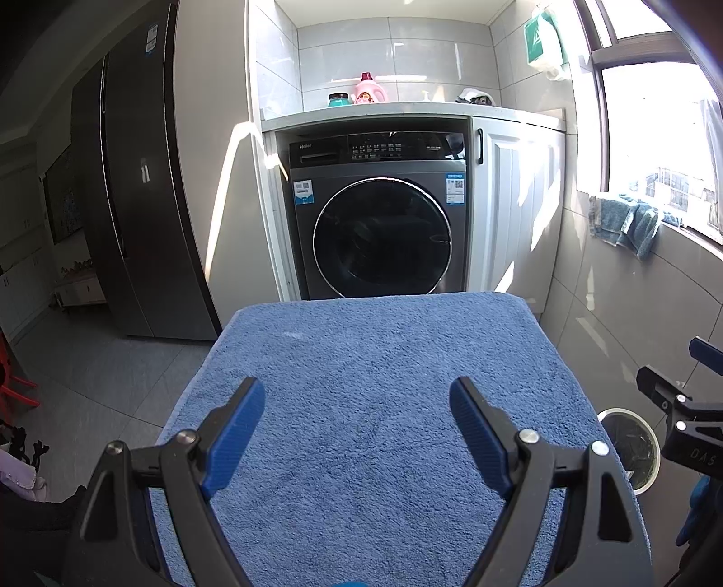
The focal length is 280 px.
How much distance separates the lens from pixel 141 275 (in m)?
1.084

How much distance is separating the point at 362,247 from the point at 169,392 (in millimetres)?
1065

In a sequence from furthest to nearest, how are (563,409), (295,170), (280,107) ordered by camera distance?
(280,107) → (295,170) → (563,409)

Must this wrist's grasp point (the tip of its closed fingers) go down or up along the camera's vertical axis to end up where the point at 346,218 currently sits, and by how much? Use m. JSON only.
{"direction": "up", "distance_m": 0.319}

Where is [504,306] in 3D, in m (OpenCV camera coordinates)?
(0.285, 0.004, 0.484)

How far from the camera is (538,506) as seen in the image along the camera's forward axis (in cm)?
4.2

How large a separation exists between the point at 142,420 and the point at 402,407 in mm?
1191

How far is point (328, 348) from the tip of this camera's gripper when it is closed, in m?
0.309

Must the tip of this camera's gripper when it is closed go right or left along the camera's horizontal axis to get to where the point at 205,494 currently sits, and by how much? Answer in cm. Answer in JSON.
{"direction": "left", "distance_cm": 4.0}

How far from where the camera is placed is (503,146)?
2.457 ft

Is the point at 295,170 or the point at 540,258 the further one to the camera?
the point at 540,258

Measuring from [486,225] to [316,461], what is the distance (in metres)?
0.939

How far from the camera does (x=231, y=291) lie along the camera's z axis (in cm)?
101.2

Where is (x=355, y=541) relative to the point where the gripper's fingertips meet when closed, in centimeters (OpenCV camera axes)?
(-0.2, 17.7, 5.0)

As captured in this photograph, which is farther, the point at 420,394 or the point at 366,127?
the point at 366,127

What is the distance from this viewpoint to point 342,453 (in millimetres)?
269

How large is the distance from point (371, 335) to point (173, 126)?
1.069 m

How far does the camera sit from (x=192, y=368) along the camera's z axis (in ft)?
3.773

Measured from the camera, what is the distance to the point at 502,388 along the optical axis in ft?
1.049

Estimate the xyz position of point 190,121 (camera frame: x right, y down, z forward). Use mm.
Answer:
(-584, -639, 682)

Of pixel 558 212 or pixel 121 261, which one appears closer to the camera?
pixel 558 212

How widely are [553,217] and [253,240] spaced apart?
1.135 m

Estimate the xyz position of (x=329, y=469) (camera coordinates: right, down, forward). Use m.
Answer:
(-0.030, 0.173, 0.253)

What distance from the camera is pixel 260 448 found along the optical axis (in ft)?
0.909

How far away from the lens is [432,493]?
21.7cm

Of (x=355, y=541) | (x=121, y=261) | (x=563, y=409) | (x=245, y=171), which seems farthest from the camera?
(x=121, y=261)

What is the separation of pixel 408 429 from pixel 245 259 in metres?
0.856
